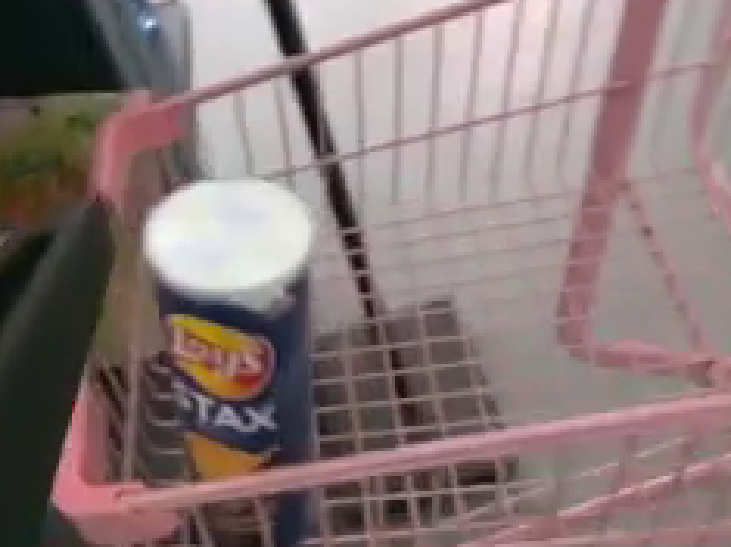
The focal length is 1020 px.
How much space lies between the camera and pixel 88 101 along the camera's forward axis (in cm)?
73.0

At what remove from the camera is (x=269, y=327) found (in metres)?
0.42

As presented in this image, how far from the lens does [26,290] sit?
0.345 feet

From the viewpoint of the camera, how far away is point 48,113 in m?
0.73

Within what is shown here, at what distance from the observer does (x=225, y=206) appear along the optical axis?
0.43 m

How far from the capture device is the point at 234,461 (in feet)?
1.57

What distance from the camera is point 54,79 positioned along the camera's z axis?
29.89 inches

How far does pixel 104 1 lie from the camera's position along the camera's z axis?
29.78 inches

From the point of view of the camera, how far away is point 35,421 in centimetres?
10.3
